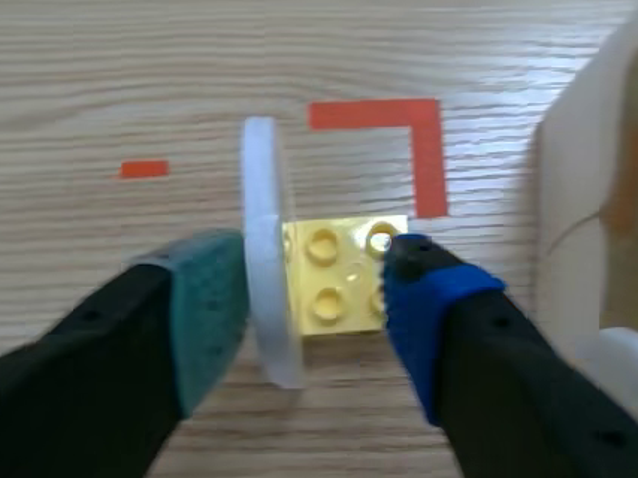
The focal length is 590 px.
What is the distance between the camera and the yellow brick @ column 338, row 272? Measure in metres.
0.160
what's the real distance the white disc @ column 266, row 256 to the yellow brick @ column 338, row 272
Measure in metres.
0.042
Camera-wise, the white disc @ column 266, row 256 or the point at column 490, row 365, which is closer?
point at column 490, row 365
Which has the larger depth value, the point at column 540, row 247 or the point at column 178, row 308?
point at column 540, row 247
